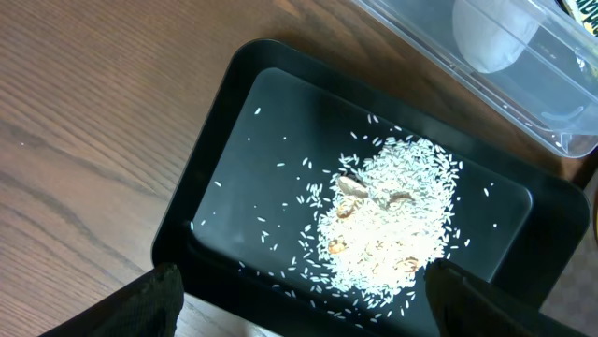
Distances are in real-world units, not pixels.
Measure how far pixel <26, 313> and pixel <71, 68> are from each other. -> 21.8 cm
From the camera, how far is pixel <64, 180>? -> 25.4 cm
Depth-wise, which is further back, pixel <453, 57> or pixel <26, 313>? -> Pixel <26, 313>
